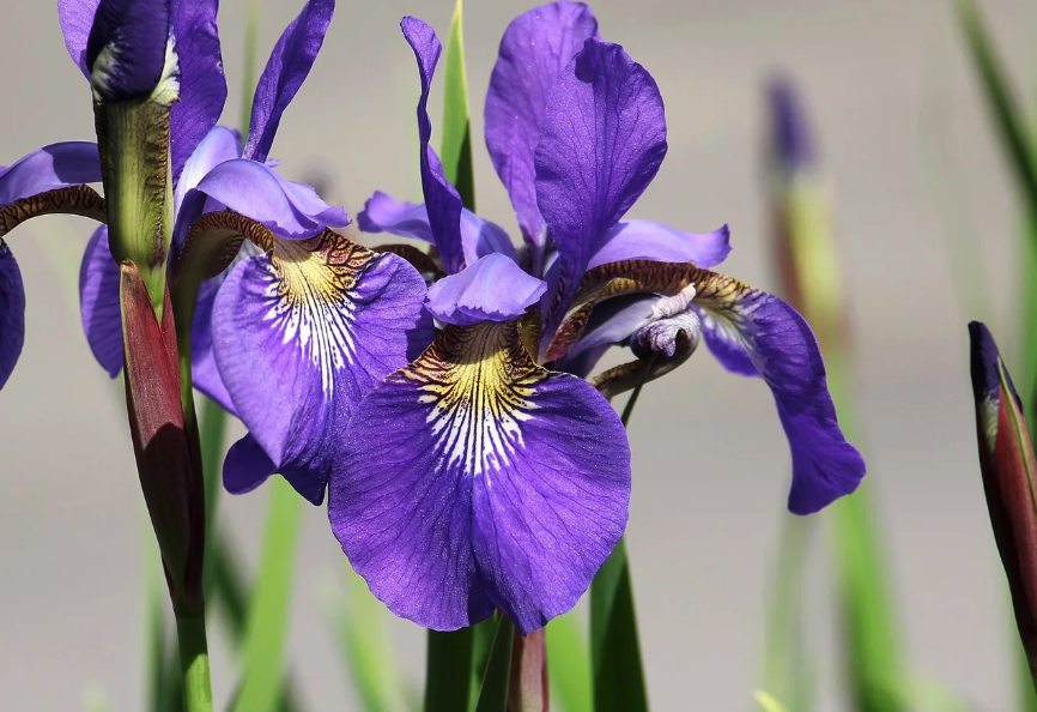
Input: Before I do anything, I need to know how wide the purple petal with white veining at [481, 486] is.
Output: approximately 5.0 cm
Input: Depth reading at the purple petal with white veining at [481, 486]?
Output: approximately 27.4 cm
